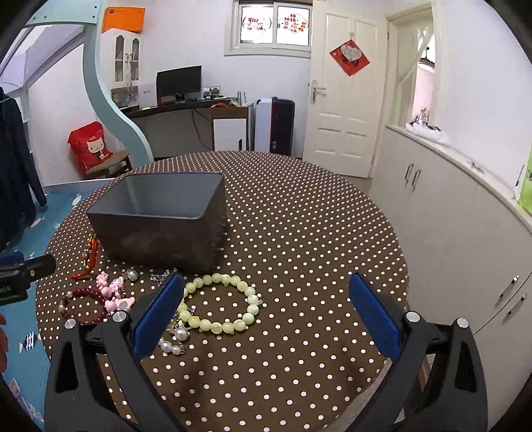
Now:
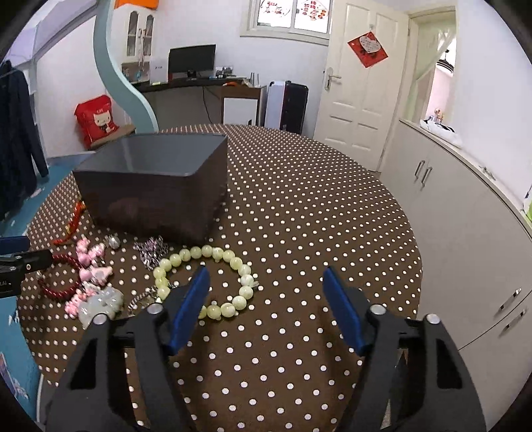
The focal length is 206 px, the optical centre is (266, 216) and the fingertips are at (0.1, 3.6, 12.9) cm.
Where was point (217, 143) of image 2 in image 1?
[216, 182]
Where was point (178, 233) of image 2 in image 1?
[189, 264]
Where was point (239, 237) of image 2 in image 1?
[243, 263]
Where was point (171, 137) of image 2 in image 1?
[172, 176]
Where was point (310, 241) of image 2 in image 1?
[304, 261]
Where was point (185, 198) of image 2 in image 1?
[194, 235]
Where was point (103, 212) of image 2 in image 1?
[117, 248]
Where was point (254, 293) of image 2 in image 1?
[260, 309]
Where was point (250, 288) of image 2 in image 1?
[256, 306]
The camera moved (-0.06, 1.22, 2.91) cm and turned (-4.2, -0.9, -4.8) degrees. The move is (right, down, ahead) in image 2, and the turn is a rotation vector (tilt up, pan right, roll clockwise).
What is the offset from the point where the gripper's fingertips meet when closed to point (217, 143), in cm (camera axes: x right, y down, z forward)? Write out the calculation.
Match in image 1: (216, 182)
Lens distortion: too large to triangulate
Depth ≈ 18.2 cm
Right of the camera ≈ -4.6 cm
Down from the camera ≈ -7.0 cm
From the fingertips = (right, down, depth) − fingertips = (-4.6, -7.0, 18.2) − (0.1, 3.6, 12.9) = (-4.7, -10.6, 5.3) cm
Would the fingertips close on that exact spot? no
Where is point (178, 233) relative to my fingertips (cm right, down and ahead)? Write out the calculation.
Match in image 1: (189, 264)
Lens distortion: small
With the camera's turn undone = (189, 264) rotated by (4.2, 0.9, 4.8) degrees = (191, 242)
Parallax in x = 191 − 178 = 13 px
Pixels from centre = 191 − 266 = -75 px
Depth = (focal length × move right − pixels from centre × move ahead) / parallax = (206 × (-0.06) − (-75) × 2.91) / 13 = (-12.36 − (-218.25)) / 13 = 205.89 / 13 = 15.8 cm
Right of the camera ≈ -7.2 cm
Down from the camera ≈ 1.4 cm
From the fingertips = (right, down, depth) − fingertips = (-7.2, 1.4, 15.8) − (0.1, 3.6, 12.9) = (-7.3, -2.2, 2.9) cm
Would the fingertips close on that exact spot? no
